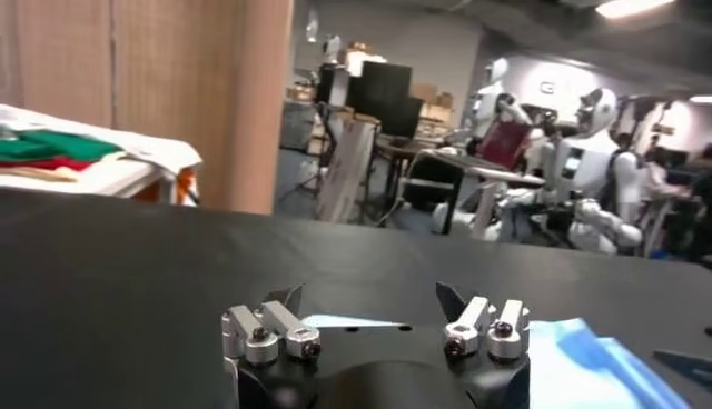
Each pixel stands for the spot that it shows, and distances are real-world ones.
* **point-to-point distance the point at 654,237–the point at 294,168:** 3.8 m
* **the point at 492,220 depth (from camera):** 2.1 m
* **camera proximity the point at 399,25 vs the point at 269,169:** the point at 269,169
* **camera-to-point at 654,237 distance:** 3.1 m
